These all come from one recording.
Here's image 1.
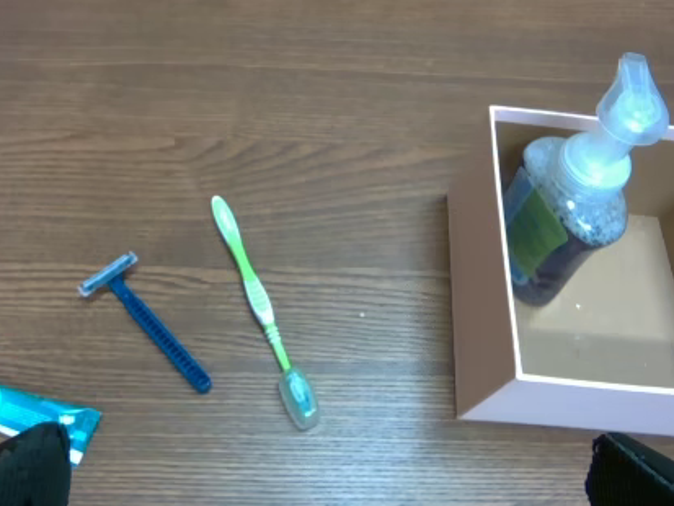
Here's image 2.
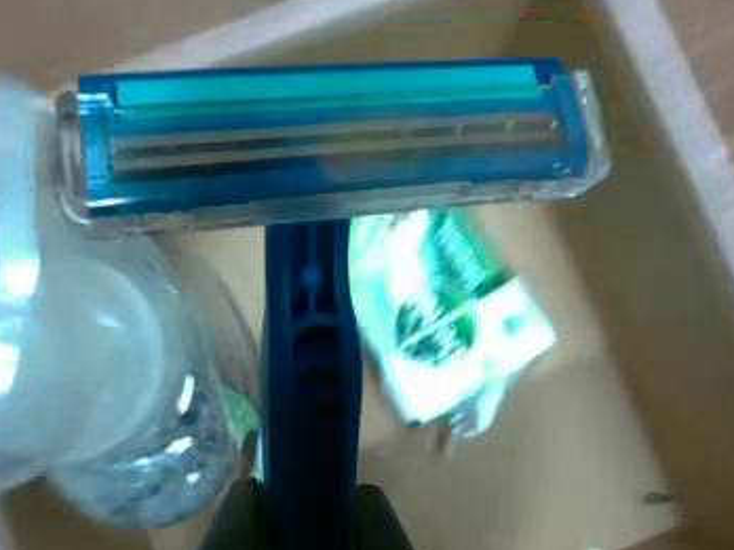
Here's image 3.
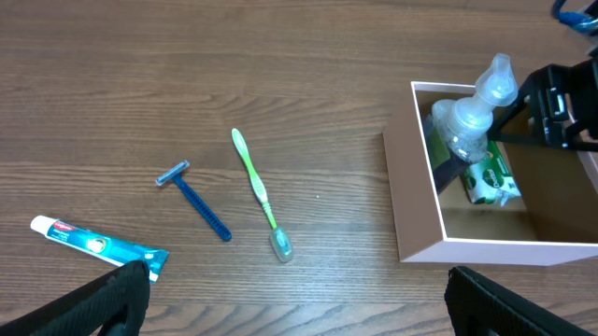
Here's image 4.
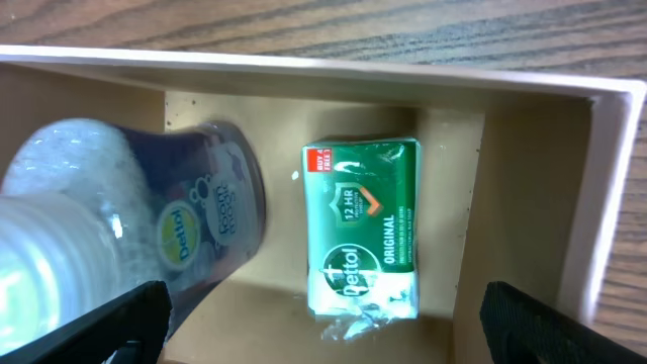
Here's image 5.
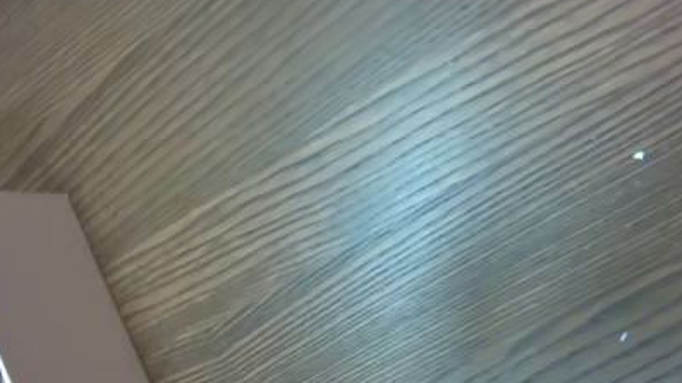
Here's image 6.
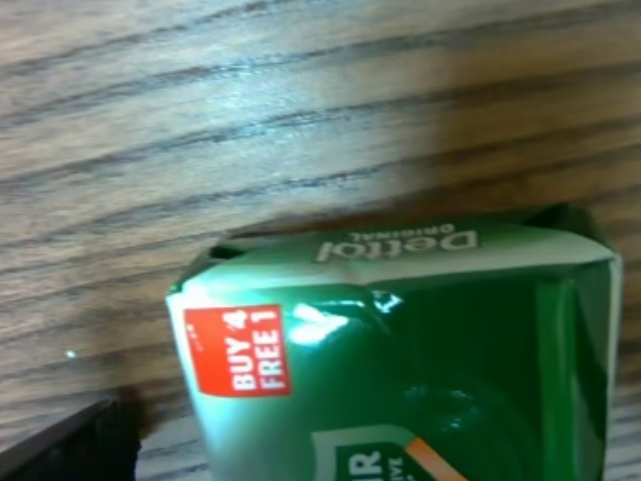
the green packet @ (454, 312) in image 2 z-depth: 22.2 cm
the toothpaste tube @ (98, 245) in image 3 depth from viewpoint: 31.5 cm
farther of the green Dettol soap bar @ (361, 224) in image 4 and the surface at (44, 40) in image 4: The surface at (44, 40) in image 4
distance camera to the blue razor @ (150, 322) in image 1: 35.7 cm
